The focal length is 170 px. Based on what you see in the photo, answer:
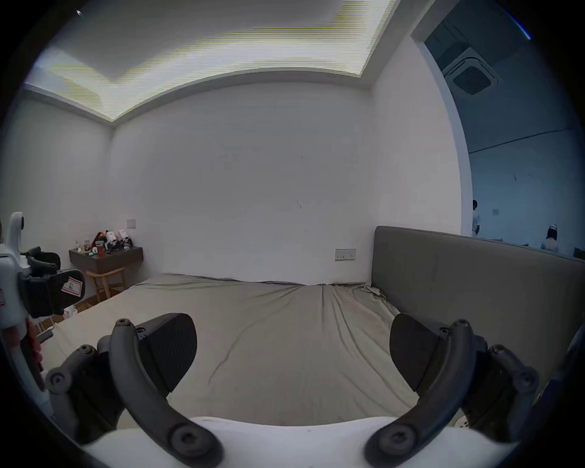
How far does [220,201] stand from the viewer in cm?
134.2

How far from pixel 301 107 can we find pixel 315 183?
2.363 feet

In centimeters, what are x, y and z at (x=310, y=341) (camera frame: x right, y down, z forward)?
(8.2, 48.8, 69.5)

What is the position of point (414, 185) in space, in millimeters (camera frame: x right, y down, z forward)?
(749, -298, 862)

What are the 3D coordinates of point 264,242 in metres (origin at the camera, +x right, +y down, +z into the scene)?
(-0.227, 0.063, 1.375)

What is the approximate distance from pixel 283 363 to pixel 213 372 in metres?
0.272

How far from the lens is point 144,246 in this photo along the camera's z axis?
1.379m

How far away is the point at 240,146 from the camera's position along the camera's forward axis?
1.296m

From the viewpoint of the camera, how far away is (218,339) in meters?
0.654

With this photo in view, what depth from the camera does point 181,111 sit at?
4.076 ft

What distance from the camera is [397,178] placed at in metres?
1.059

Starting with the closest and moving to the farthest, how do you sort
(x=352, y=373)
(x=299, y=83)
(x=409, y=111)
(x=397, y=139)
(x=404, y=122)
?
(x=352, y=373)
(x=409, y=111)
(x=404, y=122)
(x=397, y=139)
(x=299, y=83)

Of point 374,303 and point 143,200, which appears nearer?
point 374,303

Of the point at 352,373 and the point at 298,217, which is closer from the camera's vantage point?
the point at 352,373

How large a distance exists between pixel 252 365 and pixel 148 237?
1.623 m

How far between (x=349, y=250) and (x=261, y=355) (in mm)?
1054

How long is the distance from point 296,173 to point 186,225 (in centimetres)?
105.3

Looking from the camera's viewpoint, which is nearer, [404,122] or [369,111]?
[404,122]

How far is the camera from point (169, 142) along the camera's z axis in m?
1.275

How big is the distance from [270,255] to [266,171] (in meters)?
0.676

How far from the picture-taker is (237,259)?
4.556 feet

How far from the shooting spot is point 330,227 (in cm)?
136.5

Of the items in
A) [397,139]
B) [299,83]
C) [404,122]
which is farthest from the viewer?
[299,83]
